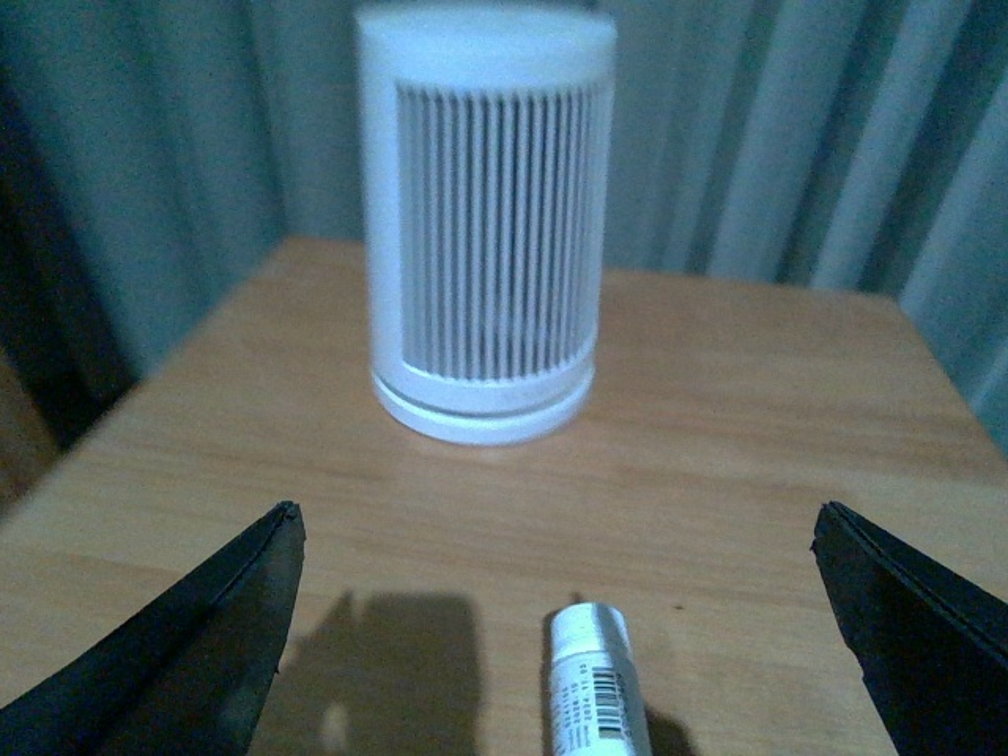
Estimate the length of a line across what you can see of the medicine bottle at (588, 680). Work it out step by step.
Actual size ≈ 2.9 cm
Edges: (547, 683), (637, 677)
Size in pixels = √((637 - 547)² + (683 - 677)²) = 90 px
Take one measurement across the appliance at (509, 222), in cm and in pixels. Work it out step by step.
Actual size ≈ 10.9 cm
Edges: (366, 222), (604, 222)
Size in pixels = 604 - 366 = 238 px
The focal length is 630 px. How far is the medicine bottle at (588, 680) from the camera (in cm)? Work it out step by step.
Depth = focal length · actual size / size in pixels = 630 · 2.9 / 90 = 20.3 cm
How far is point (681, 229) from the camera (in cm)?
57.7
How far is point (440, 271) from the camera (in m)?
0.270
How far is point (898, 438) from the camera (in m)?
0.332
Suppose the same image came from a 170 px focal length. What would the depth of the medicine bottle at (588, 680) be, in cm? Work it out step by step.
Depth = focal length · actual size / size in pixels = 170 · 2.9 / 90 = 5.5 cm
